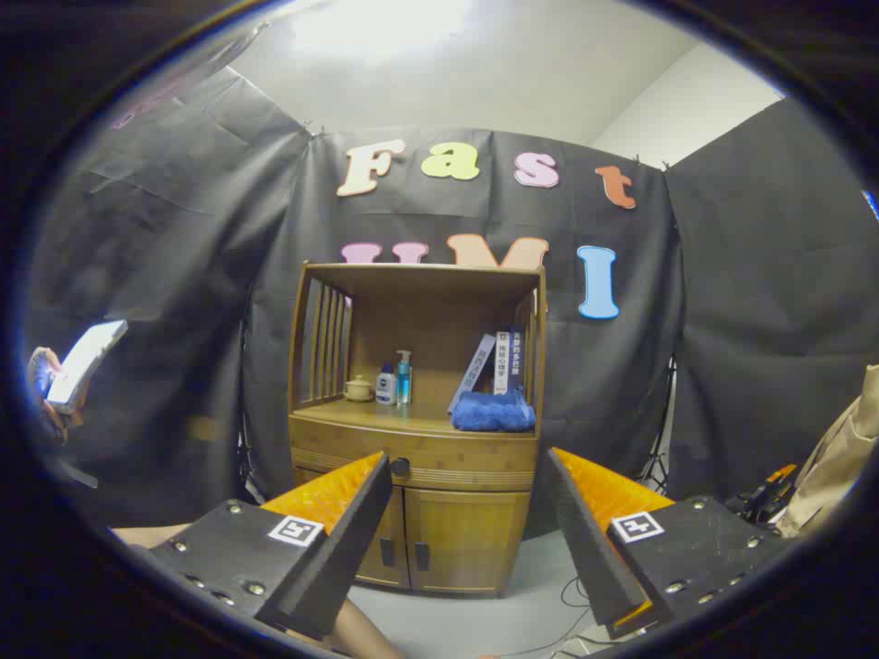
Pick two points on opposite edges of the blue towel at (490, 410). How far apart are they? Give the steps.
True span: about 16.4 cm
Edges: (453, 410), (533, 410)
Span in the image = 533 - 453 = 80 px
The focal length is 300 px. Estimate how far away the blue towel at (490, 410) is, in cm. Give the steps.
Distance = focal length * true span / span in the image = 300 * 16.4 / 80 = 61.5 cm
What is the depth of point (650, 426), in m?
1.025
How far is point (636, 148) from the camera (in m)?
1.158
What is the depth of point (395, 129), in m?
0.995
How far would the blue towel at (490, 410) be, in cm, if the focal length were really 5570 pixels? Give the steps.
Distance = focal length * true span / span in the image = 5570 * 16.4 / 80 = 1141.8 cm
